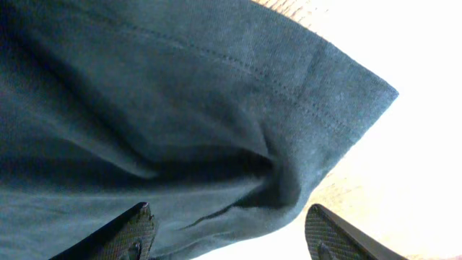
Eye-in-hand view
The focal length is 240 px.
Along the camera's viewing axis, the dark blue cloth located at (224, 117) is 10.0 centimetres out.
